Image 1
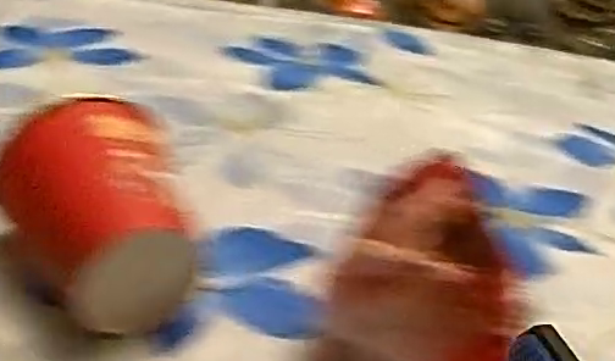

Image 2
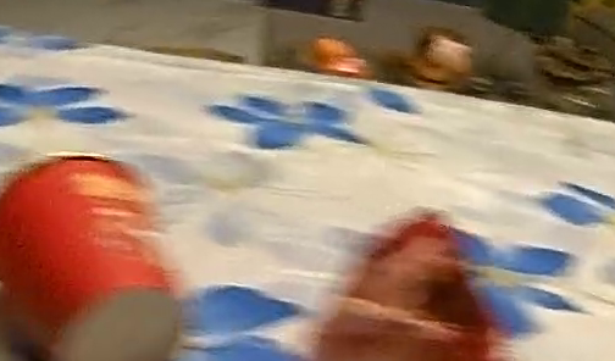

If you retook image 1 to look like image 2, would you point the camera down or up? Up
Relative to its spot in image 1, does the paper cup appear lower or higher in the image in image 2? Lower
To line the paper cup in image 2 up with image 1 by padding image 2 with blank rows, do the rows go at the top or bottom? Bottom
